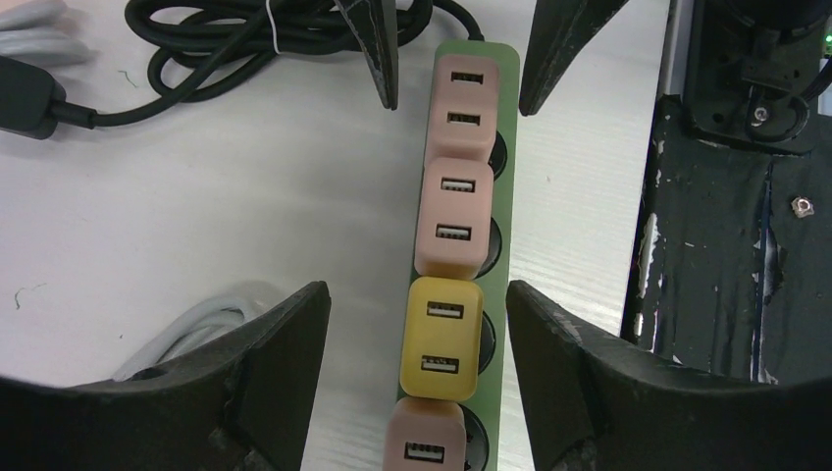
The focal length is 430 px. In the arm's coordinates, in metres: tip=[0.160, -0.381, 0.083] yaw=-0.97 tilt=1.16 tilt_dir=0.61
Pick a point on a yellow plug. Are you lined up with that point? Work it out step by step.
Yellow plug: at (442, 324)
Spot straight below the gripper: (417, 289)
Error right in the picture: about 0.009 m
Error up in the picture: about -0.012 m
Picture right, in the arm's axes = (cos(yaw), sin(yaw)) = (cos(-0.97), sin(-0.97)) = (0.565, -0.825)
Picture up, in the arm's axes = (-sin(yaw), cos(yaw)) = (0.825, 0.565)
Move = error right * picture right + error up * picture up = 0.009 * (0.565, -0.825) + (-0.012) * (0.825, 0.565) = (-0.005, -0.014) m
Goal = tip + move = (0.160, -0.381) + (-0.005, -0.014) = (0.155, -0.395) m
Distance to move = sqrt((-0.005)^2 + (-0.014)^2) = 0.015 m
Lined up (within 0.02 m)? 0.015 < 0.02, so yes
